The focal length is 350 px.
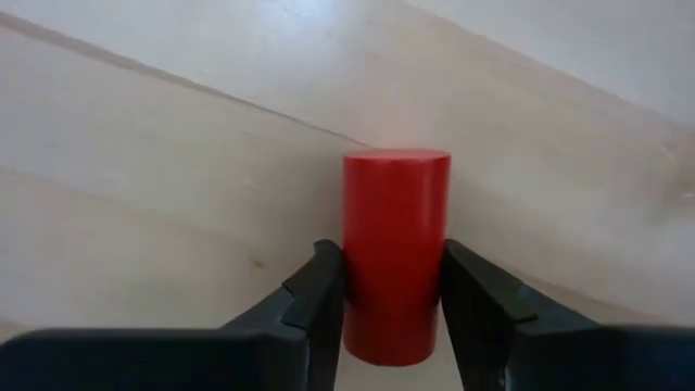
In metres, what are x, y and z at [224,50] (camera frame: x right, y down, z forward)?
(-0.038, -0.044, 0.105)

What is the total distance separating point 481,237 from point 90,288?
137 millimetres

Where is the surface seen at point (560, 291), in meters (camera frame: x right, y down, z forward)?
(0.079, 0.036, 0.132)

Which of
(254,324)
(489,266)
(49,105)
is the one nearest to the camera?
(254,324)

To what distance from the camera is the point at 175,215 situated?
11.5cm

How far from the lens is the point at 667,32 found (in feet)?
0.368

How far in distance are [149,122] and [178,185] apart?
0.83 inches

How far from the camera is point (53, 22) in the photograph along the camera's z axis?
10.0cm

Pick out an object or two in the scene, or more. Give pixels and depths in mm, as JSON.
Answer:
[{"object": "red block", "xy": [395, 255], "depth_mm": 89}]

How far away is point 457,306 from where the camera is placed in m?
0.085

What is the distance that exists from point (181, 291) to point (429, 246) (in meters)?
0.087

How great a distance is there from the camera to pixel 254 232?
11.9 centimetres

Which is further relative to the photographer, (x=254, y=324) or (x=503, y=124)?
(x=503, y=124)

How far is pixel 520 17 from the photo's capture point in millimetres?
108

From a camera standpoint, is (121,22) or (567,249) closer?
(121,22)

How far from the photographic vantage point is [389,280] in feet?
0.297

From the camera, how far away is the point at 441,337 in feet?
0.431

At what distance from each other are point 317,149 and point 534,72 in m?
0.074
